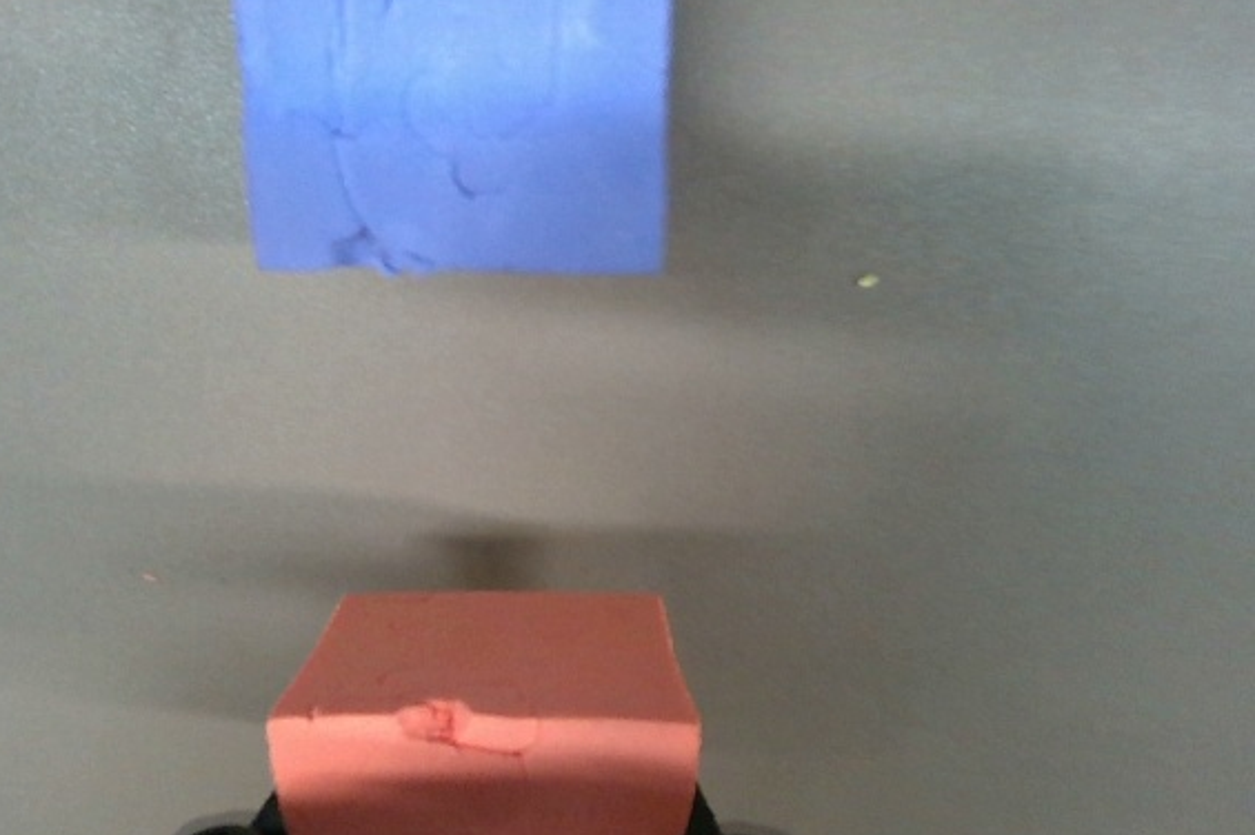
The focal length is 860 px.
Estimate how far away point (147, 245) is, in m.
0.19
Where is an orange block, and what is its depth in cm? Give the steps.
Pixel: (483, 753)
Endpoints: (280, 798), (691, 798)
Apparent span = 691 − 280 = 411 px
True span ≈ 5.8 cm
Distance = focal length × true span ÷ apparent span = 860 × 5.8 ÷ 411 = 12.1 cm
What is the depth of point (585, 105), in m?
0.12
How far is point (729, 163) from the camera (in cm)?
17.9
